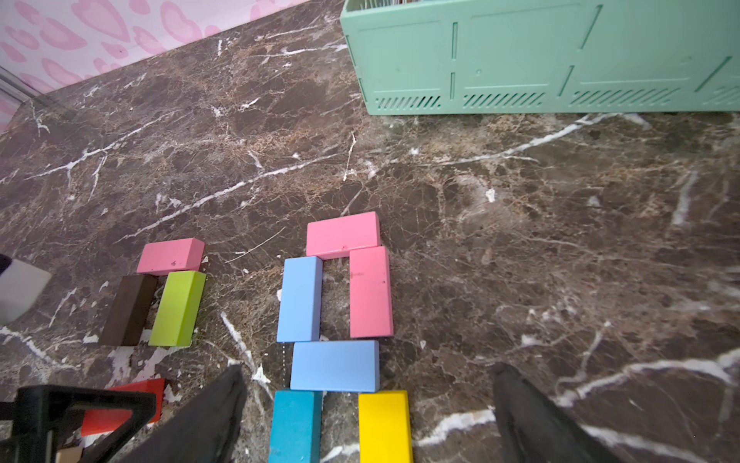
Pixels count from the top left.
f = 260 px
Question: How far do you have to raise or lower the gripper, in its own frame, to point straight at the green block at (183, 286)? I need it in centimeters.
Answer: 5.8 cm down

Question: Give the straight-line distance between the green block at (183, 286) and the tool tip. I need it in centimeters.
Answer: 21.7 cm

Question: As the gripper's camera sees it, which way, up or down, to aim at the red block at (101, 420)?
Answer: down

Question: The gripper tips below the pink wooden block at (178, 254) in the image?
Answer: yes

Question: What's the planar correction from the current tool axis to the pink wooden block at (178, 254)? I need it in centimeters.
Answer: 18.2 cm left and 4.1 cm down

